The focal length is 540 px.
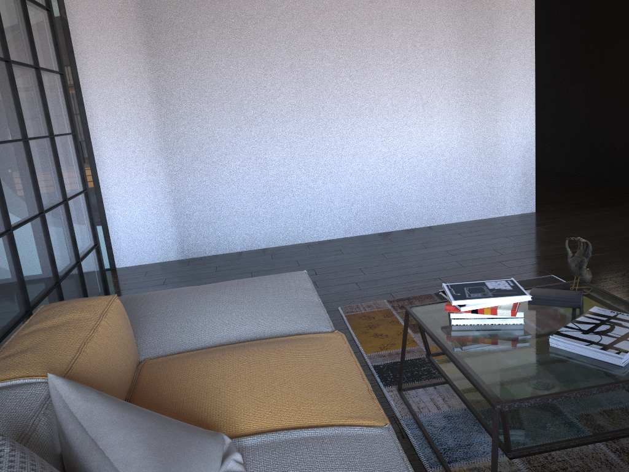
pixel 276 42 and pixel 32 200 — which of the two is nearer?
pixel 32 200

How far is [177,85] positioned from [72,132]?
1.24 metres

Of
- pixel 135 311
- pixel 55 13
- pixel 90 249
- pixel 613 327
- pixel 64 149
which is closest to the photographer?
pixel 613 327

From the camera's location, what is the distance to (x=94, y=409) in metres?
1.17

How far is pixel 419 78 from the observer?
482 centimetres

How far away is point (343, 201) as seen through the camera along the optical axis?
4965 millimetres

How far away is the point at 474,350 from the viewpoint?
173 cm

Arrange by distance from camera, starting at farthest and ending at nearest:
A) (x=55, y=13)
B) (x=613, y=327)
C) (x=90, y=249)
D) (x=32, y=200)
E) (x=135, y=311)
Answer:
(x=55, y=13) > (x=90, y=249) > (x=32, y=200) > (x=135, y=311) > (x=613, y=327)

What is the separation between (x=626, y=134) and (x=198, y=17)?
4728 millimetres

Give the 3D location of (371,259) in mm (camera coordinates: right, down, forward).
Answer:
(451, 153, 4279)

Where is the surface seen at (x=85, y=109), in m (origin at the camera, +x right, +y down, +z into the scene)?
(-1.89, -1.07, 4.48)

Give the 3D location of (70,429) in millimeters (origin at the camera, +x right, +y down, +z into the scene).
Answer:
(-504, 391, 1124)

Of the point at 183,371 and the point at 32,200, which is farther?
the point at 32,200

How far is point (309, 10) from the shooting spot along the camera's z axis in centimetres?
456

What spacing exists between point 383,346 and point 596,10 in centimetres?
556

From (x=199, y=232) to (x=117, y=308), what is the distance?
2971 millimetres

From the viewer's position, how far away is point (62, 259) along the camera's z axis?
3022mm

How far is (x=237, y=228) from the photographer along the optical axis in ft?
16.0

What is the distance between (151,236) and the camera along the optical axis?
478cm

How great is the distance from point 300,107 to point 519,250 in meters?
2.16

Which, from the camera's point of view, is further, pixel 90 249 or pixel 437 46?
pixel 437 46

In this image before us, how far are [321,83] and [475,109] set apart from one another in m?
1.44

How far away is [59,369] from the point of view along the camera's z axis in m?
1.39
